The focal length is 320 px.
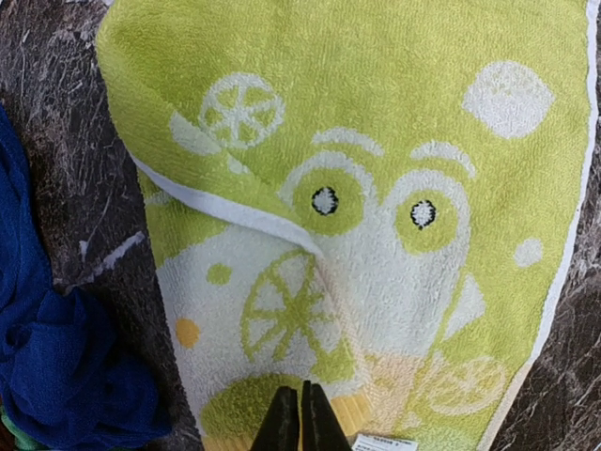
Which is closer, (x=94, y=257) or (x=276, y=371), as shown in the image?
(x=276, y=371)

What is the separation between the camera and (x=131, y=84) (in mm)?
87

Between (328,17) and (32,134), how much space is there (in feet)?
0.542

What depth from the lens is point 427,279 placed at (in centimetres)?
11.0

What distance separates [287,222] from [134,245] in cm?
7.3

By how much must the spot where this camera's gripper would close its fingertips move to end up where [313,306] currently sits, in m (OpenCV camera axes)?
(0.005, -0.025, 0.024)

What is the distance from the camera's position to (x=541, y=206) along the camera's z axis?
98mm

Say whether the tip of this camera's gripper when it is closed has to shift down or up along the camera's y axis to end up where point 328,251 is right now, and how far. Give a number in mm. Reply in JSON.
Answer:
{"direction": "up", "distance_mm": 45}

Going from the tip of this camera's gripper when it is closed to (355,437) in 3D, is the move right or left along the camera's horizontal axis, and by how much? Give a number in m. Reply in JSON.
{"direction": "right", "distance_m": 0.026}

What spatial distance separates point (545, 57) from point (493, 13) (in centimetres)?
2.7

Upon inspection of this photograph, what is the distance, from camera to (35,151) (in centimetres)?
13.6

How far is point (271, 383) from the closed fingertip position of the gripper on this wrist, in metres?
0.029

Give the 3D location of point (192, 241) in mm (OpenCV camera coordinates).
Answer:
(-36, 5, 114)

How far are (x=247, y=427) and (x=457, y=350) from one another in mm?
92

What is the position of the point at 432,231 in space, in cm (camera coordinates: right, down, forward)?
(5.0, 0.2, 10.8)

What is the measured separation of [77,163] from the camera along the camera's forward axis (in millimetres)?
132

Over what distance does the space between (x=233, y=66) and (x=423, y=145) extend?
7.5 cm

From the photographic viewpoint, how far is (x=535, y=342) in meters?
0.106

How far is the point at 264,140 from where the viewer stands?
113 mm

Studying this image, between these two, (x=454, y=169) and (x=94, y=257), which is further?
(x=94, y=257)

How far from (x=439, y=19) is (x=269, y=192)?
92mm

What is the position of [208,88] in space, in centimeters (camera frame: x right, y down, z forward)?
(-3.2, -5.2, 11.2)

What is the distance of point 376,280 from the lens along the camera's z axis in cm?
11.3

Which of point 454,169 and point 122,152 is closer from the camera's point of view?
point 454,169

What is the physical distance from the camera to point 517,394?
115mm
